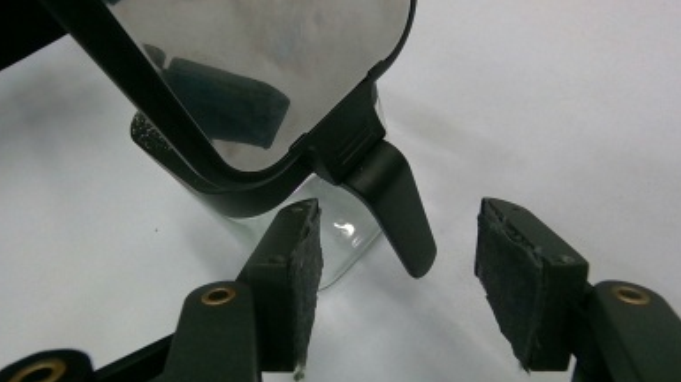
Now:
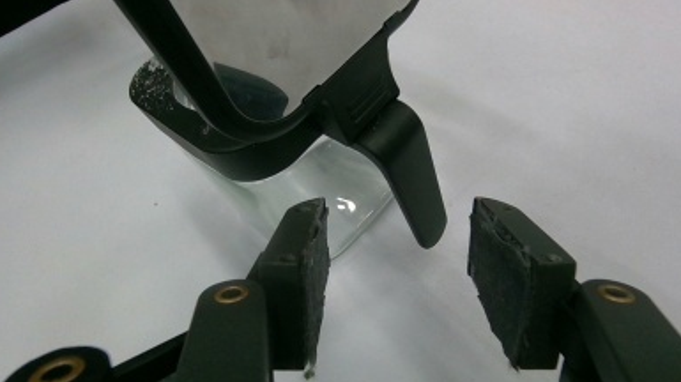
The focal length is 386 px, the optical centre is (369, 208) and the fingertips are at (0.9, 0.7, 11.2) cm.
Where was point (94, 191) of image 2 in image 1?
[96, 218]
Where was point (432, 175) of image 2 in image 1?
[420, 210]
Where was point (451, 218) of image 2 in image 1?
[442, 246]
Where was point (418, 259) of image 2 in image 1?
[411, 286]
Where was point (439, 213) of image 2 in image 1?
[428, 243]
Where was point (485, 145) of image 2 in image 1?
[476, 173]
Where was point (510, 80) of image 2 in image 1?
[501, 108]
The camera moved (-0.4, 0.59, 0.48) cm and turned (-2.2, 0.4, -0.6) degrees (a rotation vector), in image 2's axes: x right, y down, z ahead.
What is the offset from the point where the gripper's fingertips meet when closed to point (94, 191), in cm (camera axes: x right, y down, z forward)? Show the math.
Match in image 1: (96, 218)
Lens distortion: small
With the camera's turn undone = (96, 218) rotated by (2.2, -0.4, 0.6) degrees = (92, 200)
Disparity in y = 200 - 191 = 9 px, too small to triangulate
Estimated depth ≈ 22.9 cm
Right of the camera ≈ -16.5 cm
Down from the camera ≈ -1.0 cm
Offset = (right, down, depth) - fingertips = (-16.5, -1.0, 22.9) - (0.9, 0.7, 11.2) = (-17.4, -1.7, 11.7) cm
Between the fingers? no
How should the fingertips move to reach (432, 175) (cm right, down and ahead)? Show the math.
Match in image 1: (420, 210)
Lens distortion: small
With the camera's turn undone = (420, 210) rotated by (2.2, -0.4, 0.6) degrees = (417, 196)
Disparity in y = 196 - 175 = 21 px
Pixels from centre = 196 - 208 = -12 px
Depth = (focal length · move down - pixels from centre · move ahead) / disparity = (386 · 0.59 - (-12) · 0.48) / 21 = (227.74 - (-5.76)) / 21 = 233.5 / 21 = 11.1 cm
Right of the camera = (x - centre x) · depth / focal length = (432 - 369) · 11.1 / 386 = 1.8 cm
Down from the camera = (y - centre y) · depth / focal length = (175 - 208) · 11.1 / 386 = -0.9 cm
Offset = (right, down, depth) - fingertips = (1.8, -0.9, 11.1) - (0.9, 0.7, 11.2) = (0.9, -1.6, -0.1) cm
Between the fingers? maybe
